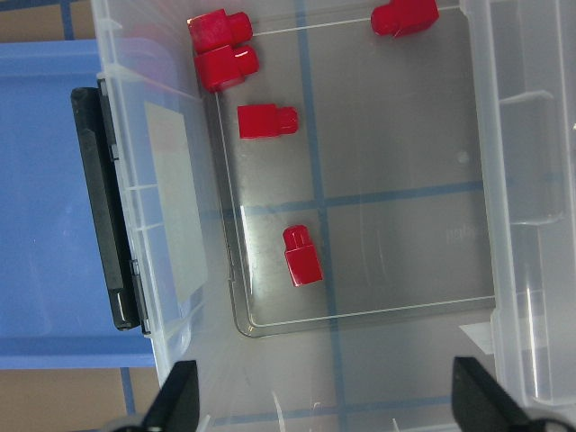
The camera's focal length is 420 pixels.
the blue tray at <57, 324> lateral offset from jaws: left 27.4 cm
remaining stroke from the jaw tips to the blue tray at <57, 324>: 29.1 cm
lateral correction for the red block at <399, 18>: right
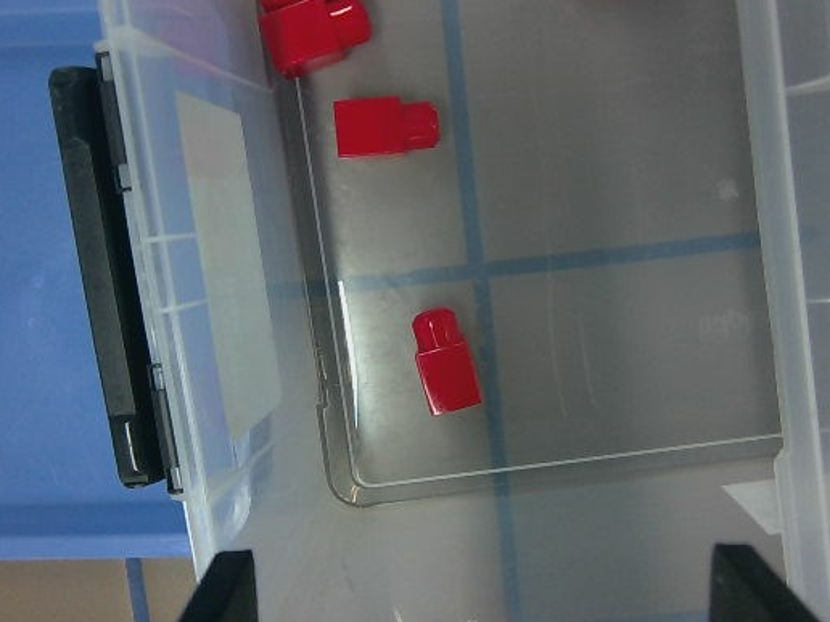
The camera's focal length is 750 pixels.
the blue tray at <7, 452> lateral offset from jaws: left 27.6 cm
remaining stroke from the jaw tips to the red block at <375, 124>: 26.4 cm
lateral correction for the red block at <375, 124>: left
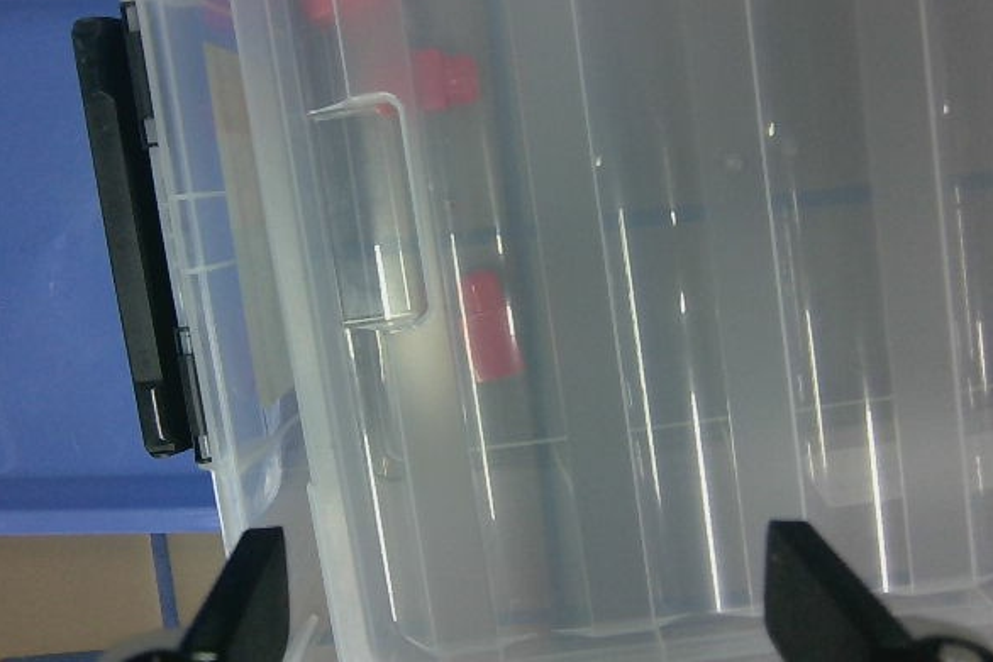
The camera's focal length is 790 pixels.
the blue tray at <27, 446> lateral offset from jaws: left 27.5 cm
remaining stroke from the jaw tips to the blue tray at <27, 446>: 30.2 cm
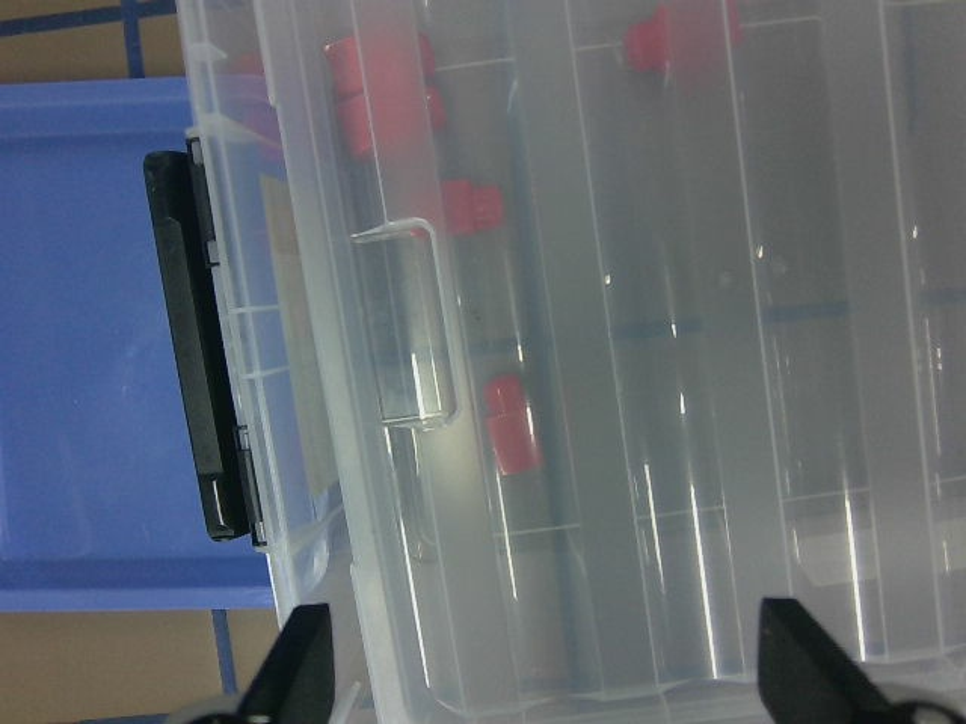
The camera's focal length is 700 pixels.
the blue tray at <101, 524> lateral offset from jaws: left 27.6 cm
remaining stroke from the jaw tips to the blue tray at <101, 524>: 30.3 cm
